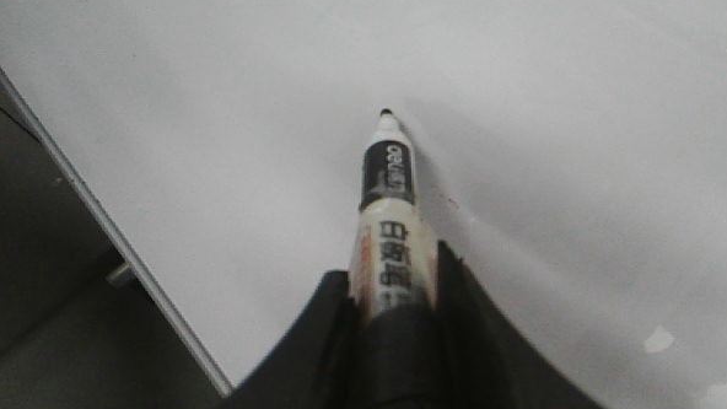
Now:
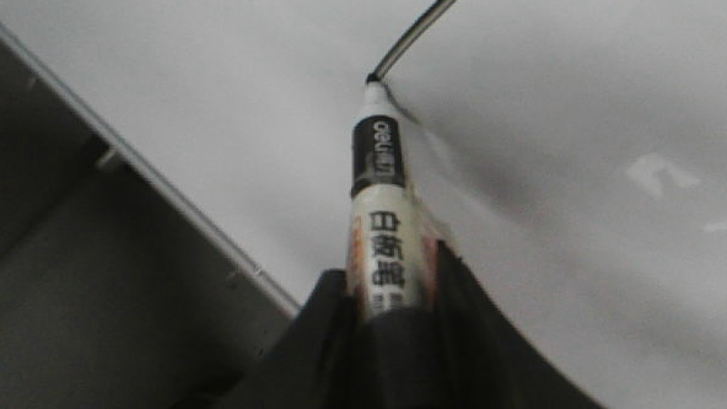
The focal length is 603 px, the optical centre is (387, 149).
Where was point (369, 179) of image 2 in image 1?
moved
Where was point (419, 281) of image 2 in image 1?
on the gripper
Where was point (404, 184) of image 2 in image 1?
moved
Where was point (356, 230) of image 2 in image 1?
moved
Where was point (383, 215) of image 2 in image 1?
moved
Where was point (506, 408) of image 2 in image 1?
on the gripper
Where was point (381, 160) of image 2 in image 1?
moved
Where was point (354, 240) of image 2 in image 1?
moved
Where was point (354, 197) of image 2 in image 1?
moved
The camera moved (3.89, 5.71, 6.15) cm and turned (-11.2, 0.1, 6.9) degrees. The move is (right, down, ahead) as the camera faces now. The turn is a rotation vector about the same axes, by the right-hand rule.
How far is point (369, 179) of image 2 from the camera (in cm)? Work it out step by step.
In image 1: it moved, so can't triangulate
Depth ≈ 14.7 cm
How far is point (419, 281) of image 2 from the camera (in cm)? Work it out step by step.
In image 1: it moves with the camera, so can't triangulate
Depth ≈ 10.5 cm
